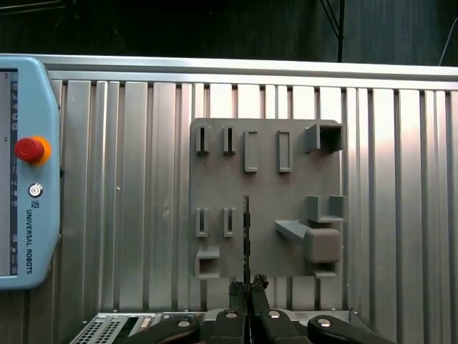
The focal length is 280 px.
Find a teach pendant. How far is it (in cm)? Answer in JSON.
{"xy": [28, 173], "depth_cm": 35.0}
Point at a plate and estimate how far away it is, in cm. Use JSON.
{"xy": [265, 137], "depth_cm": 39.3}
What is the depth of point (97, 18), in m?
1.194
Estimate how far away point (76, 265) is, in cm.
38.2
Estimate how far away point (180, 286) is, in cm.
38.7
